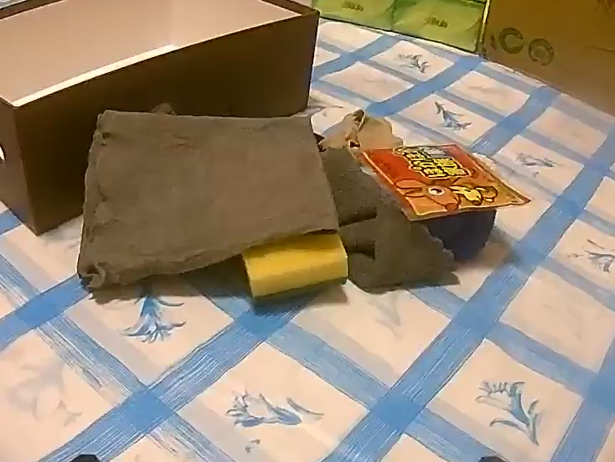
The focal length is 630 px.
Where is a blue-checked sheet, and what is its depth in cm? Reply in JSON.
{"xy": [309, 417], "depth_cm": 38.8}
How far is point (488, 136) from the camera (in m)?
0.668
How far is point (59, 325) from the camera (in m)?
0.423
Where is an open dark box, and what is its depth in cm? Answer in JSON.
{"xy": [108, 98], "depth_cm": 46.4}
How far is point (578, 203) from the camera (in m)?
0.592
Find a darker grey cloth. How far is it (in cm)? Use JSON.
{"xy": [385, 241], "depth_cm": 46.1}
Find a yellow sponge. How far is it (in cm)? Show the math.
Pixel: (297, 274)
Opposite edges: (246, 277), (346, 253)
Size in pixels = √((346 - 246)² + (277 - 253)²) = 103 px
Real size ≈ 7.2 cm
Depth = focal length × real size / size in pixels = 630 × 7.2 / 103 = 44.0 cm
